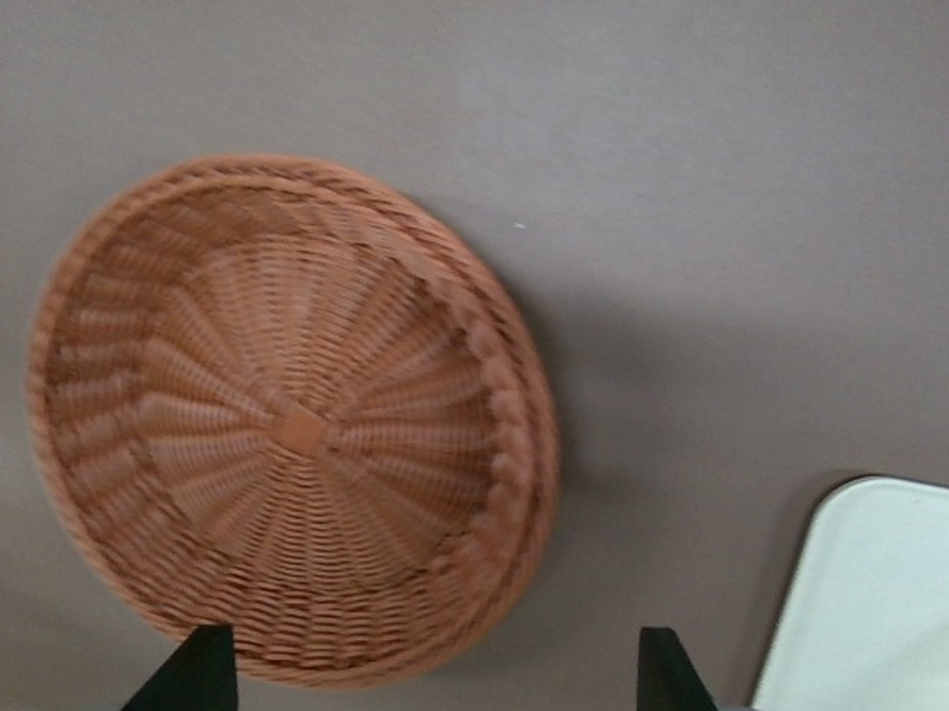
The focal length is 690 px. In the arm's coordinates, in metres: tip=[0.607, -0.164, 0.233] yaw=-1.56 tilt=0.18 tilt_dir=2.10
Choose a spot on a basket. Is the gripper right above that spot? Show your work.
Basket: at (293, 422)
Spot straight below the gripper: (525, 427)
Gap right in the image ≈ -0.139 m
Gap up in the image ≈ -0.012 m
Image right, in the arm's axes = (cos(yaw), sin(yaw)) = (cos(-1.56), sin(-1.56)) = (0.011, -1.000)
Image up, in the arm's axes = (-sin(yaw), cos(yaw)) = (1.000, 0.011)
Move = gap right × image right + gap up × image up = -0.139 × (0.011, -1.000) + (-0.012) × (1.000, 0.011) = (-0.014, 0.139) m
Goal = tip + move = (0.607, -0.164) + (-0.014, 0.139) = (0.593, -0.025) m
Length of the move = √((-0.014)² + 0.139²) = 0.140 m
Lined up (within 0.02 m)? 0.140 ≥ 0.02, so no
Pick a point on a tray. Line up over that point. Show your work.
Tray: at (895, 583)
Spot straight below the gripper: (525, 427)
Gap right in the image ≈ 0.201 m
Gap up in the image ≈ -0.097 m
Image right, in the arm's axes = (cos(yaw), sin(yaw)) = (cos(-1.56), sin(-1.56)) = (0.011, -1.000)
Image up, in the arm's axes = (-sin(yaw), cos(yaw)) = (1.000, 0.011)
Move = gap right × image right + gap up × image up = 0.201 × (0.011, -1.000) + (-0.097) × (1.000, 0.011) = (-0.095, -0.202) m
Goal = tip + move = (0.607, -0.164) + (-0.095, -0.202) = (0.512, -0.366) m
Length of the move = √((-0.095)² + (-0.202)²) = 0.223 m
Already lined up (within 0.02 m)? 0.223 ≥ 0.02, so no
